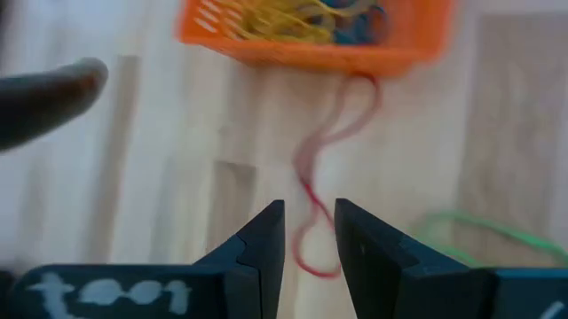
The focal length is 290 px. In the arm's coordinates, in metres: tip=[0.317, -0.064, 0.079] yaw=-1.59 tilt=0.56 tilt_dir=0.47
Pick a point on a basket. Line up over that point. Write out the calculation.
Basket: at (413, 17)
Where the gripper would land: (338, 208)
Offset right in the picture: about 0.054 m
Offset up in the picture: about 0.124 m
Picture right, in the arm's axes = (cos(yaw), sin(yaw)) = (cos(-1.59), sin(-1.59)) = (-0.019, -1.000)
Picture up, in the arm's axes = (-sin(yaw), cos(yaw)) = (1.000, -0.019)
Move = offset right * picture right + offset up * picture up = 0.054 * (-0.019, -1.000) + 0.124 * (1.000, -0.019) = (0.123, -0.056) m
New position = tip + move = (0.317, -0.064) + (0.123, -0.056) = (0.440, -0.120) m
Length of the move = sqrt(0.123^2 + (-0.056)^2) = 0.135 m
Already lined up (within 0.02 m)? 0.135 >= 0.02, so no
